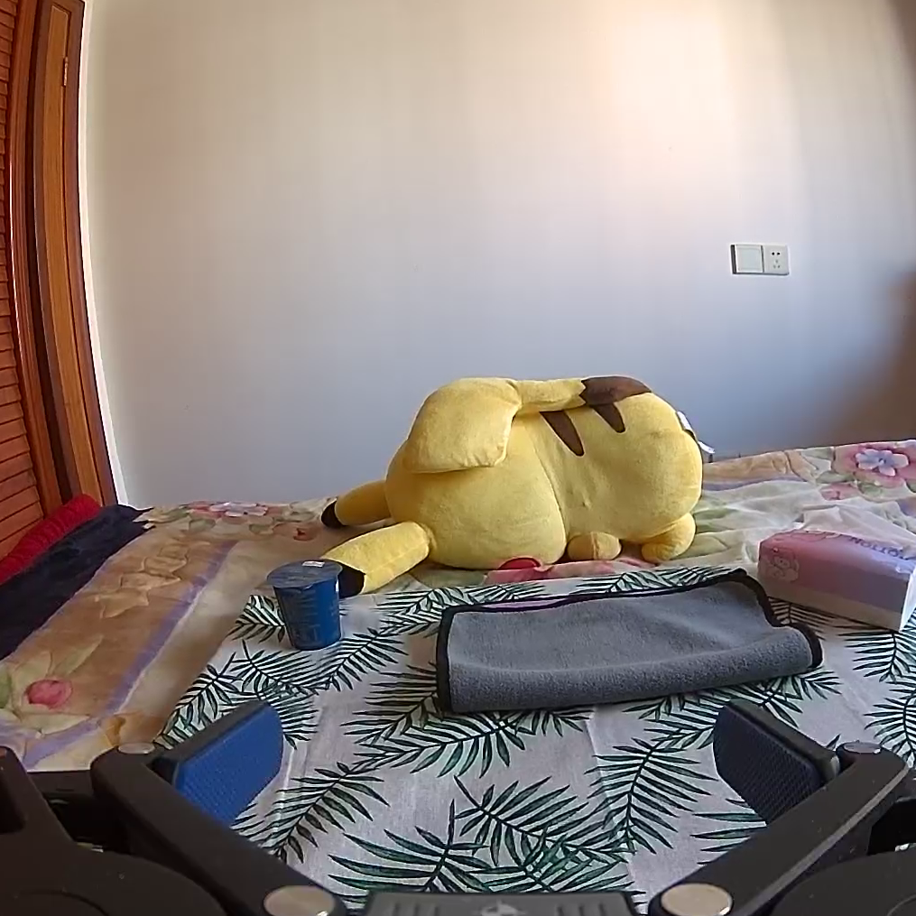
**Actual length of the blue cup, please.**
About 8.0 centimeters.

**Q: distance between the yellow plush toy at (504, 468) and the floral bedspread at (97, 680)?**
I'd say 48.8 centimeters.

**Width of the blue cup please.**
It's about 5.4 centimeters across.

